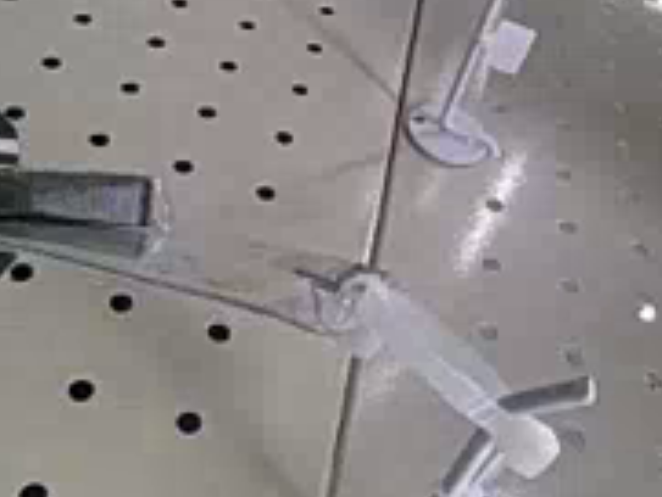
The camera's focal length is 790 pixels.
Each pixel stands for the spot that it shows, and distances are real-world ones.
Point (x=148, y=151) lies at a distance from point (x=151, y=158) of about 0.3 centimeters.
Measured from the camera, point (x=587, y=418) is 24.3 centimeters away.
The camera sees point (x=298, y=221) at a depth of 26.2 centimeters.
The z-distance from the camera to point (x=488, y=148) is 30.9 centimeters.
